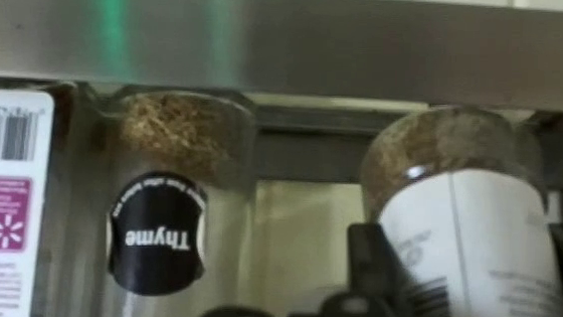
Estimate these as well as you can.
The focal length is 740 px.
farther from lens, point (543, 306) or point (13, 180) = Point (13, 180).
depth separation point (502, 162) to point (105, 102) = 2 inches.
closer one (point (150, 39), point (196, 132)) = Point (150, 39).
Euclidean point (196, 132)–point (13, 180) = 2 inches.
